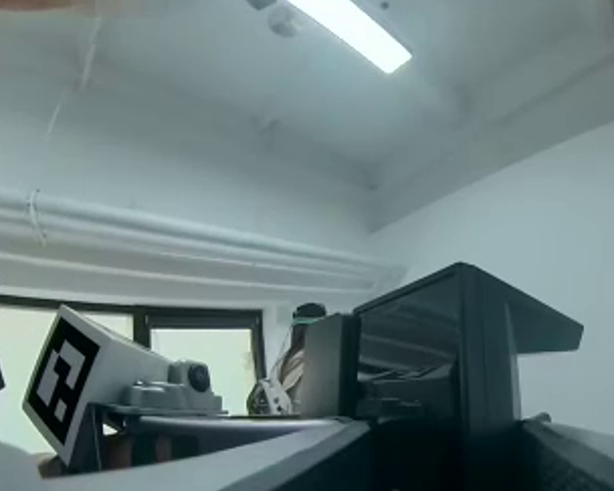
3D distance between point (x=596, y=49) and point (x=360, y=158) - 2.53 metres
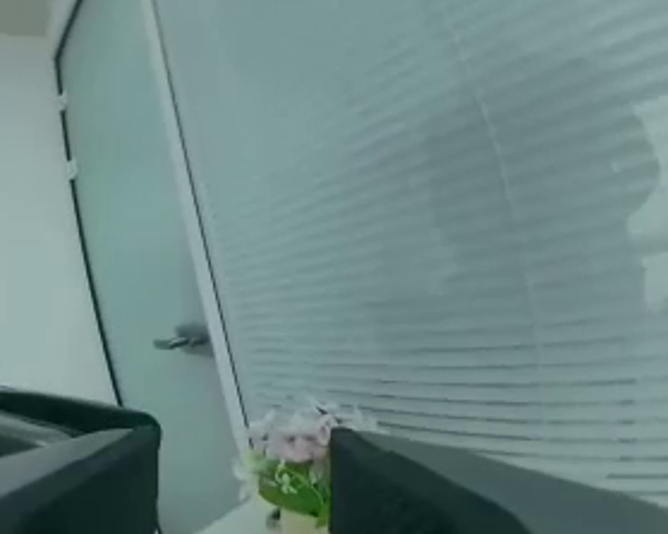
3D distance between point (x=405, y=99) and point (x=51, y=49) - 1.78 metres
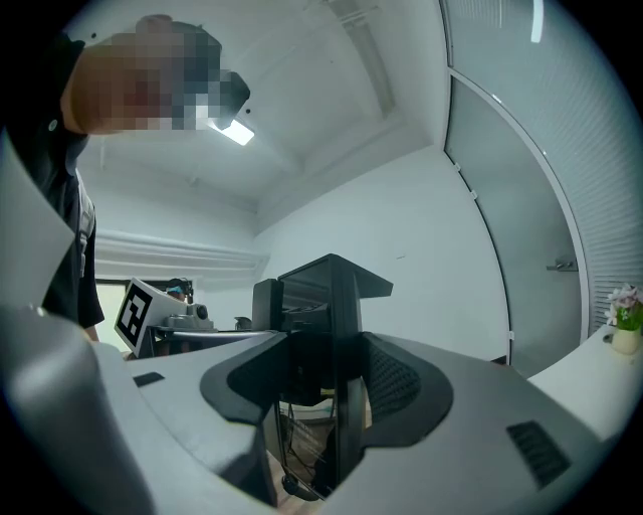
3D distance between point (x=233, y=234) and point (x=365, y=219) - 2.23 metres
